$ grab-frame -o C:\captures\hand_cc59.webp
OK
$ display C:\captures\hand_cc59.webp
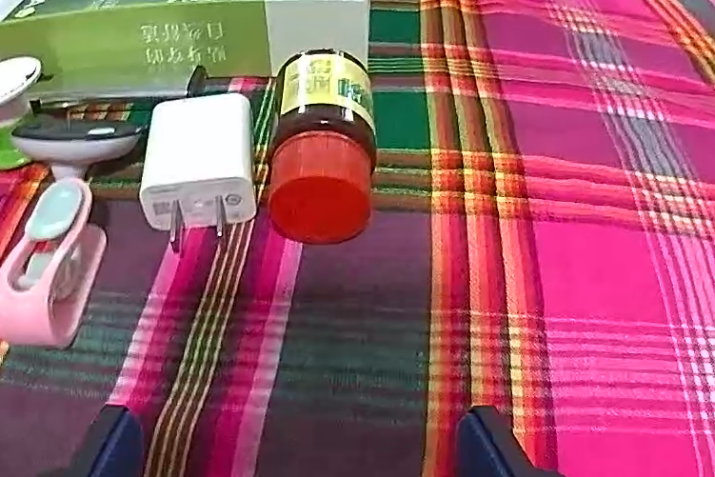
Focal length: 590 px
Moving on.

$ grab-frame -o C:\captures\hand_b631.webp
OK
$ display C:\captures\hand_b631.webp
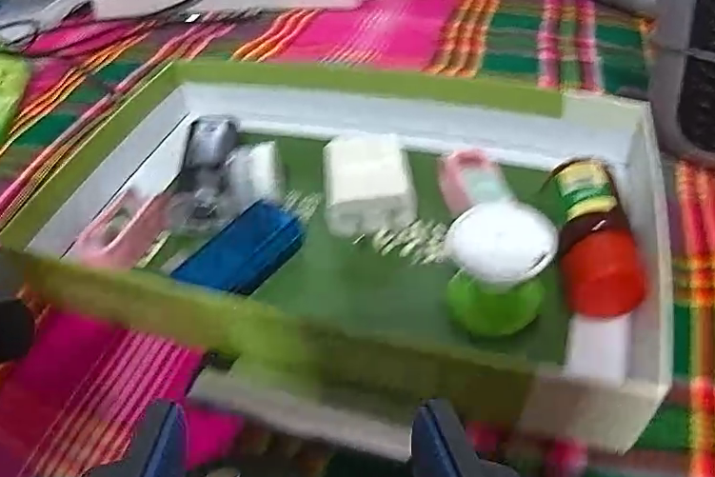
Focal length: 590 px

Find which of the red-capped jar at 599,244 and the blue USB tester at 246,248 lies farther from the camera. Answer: The blue USB tester.
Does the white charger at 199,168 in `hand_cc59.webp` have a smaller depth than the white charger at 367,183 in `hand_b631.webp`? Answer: Yes.
